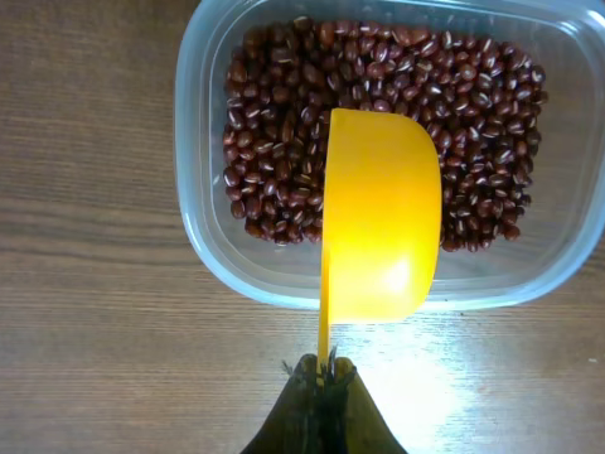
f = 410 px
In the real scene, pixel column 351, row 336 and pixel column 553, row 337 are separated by 14 cm, point to point.
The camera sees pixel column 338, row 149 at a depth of 10 cm.
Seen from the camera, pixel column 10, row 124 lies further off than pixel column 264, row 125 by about 3 cm.
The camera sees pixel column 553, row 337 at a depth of 26 cm.
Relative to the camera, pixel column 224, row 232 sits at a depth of 17 cm.
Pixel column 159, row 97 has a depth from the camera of 20 cm.
